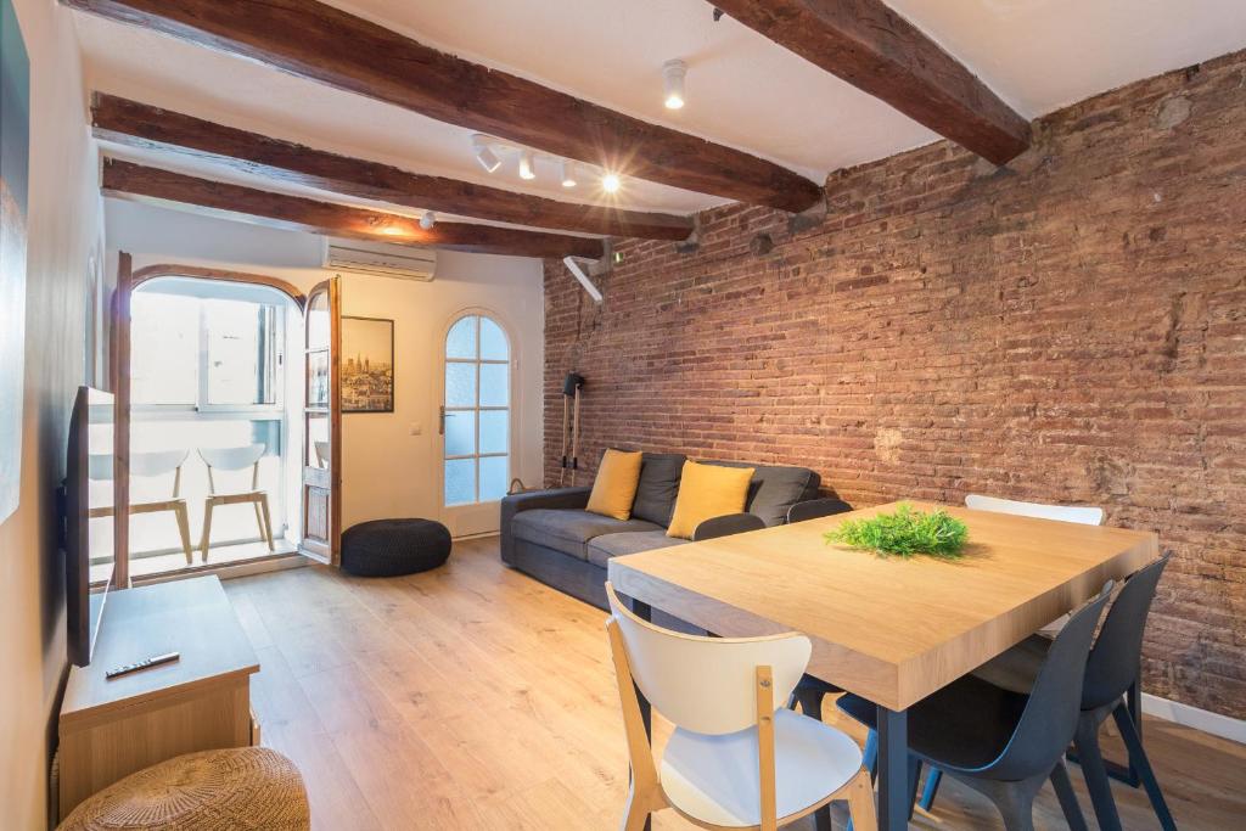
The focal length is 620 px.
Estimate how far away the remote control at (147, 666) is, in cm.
185.4
